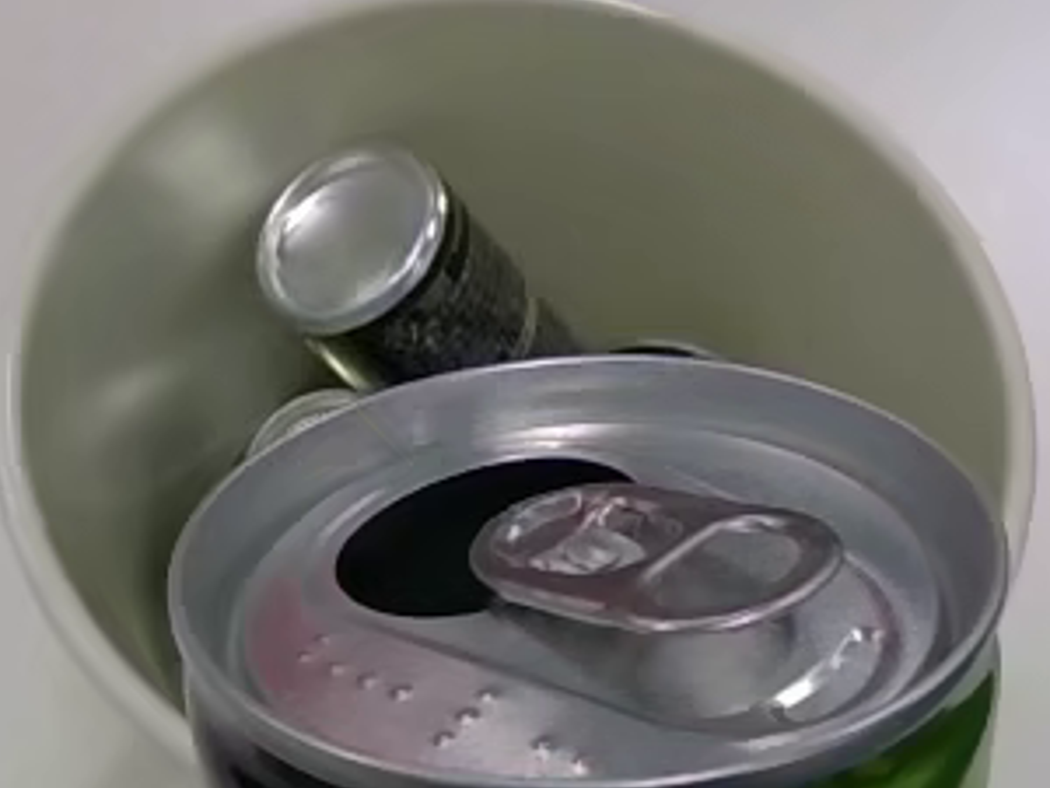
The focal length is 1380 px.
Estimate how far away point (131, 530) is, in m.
0.317
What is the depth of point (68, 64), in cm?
58.6
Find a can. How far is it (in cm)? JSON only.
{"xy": [365, 260], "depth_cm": 32.5}
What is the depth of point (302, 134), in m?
0.332
